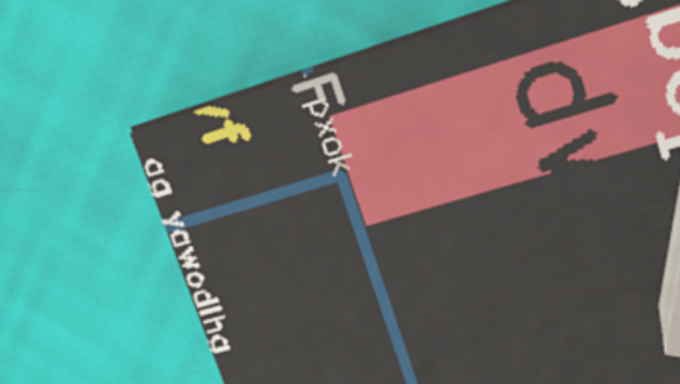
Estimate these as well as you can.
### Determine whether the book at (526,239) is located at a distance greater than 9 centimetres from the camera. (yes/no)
yes

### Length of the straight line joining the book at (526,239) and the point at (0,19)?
10.7 centimetres

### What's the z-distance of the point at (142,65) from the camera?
18.7 centimetres

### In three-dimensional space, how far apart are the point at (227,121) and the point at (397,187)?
3.1 centimetres

